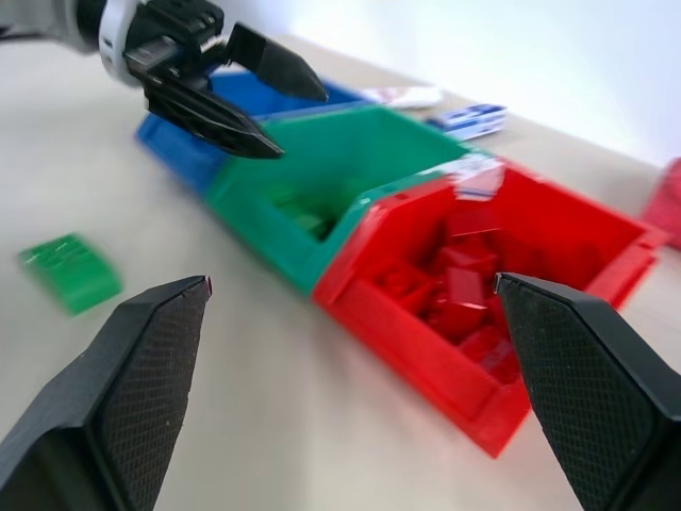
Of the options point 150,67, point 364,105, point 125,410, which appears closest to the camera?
point 125,410

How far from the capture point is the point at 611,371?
6.3 cm

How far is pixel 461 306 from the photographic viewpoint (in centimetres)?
23.0

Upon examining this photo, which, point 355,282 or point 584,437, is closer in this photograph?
point 584,437

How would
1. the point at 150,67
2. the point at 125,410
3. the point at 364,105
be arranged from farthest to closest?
1. the point at 364,105
2. the point at 150,67
3. the point at 125,410

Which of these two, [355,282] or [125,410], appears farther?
[355,282]

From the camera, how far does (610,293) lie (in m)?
0.21

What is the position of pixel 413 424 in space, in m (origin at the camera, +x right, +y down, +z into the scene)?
(0.039, 0.084, 0.207)

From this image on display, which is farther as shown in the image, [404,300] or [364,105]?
[364,105]

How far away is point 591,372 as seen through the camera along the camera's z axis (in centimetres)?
6.7

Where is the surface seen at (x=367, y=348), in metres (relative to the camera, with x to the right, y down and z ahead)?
(0.019, 0.054, 0.241)

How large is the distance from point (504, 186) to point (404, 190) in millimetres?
100

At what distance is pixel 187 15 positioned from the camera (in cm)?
24.2

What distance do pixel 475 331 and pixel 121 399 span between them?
0.21 meters

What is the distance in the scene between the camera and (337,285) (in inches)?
9.27

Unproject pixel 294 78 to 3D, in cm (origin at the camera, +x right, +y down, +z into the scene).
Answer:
(-2.8, -12.2, 29.1)

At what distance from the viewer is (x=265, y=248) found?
0.27 meters

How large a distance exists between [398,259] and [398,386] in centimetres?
7.8

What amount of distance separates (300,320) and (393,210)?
8.5cm

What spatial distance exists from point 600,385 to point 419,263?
0.21 metres

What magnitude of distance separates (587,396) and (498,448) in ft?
0.46

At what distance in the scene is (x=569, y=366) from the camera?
73mm

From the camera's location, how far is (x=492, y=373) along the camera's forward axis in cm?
21.1
